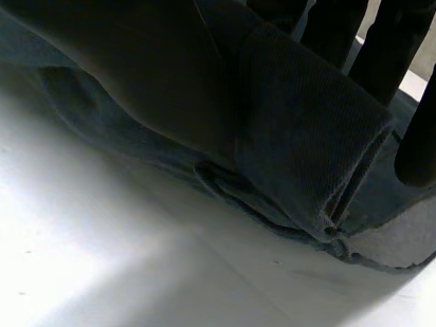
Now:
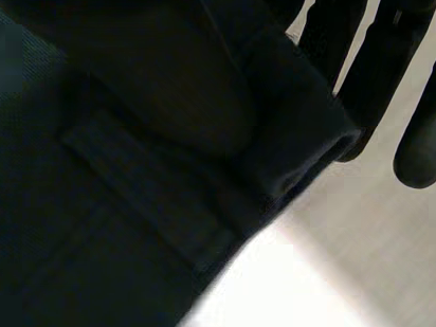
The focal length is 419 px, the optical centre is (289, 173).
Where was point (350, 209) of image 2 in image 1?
out of view
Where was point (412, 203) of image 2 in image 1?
out of view
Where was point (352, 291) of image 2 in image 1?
out of view
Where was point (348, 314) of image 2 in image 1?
out of view
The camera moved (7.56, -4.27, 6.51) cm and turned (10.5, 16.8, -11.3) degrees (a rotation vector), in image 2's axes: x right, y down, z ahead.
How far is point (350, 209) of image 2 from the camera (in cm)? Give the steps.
In image 1: out of view, so can't triangulate
Depth by eye: about 60.2 cm
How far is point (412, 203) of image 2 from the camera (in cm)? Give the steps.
In image 1: out of view, so can't triangulate
Depth by eye: about 57.6 cm
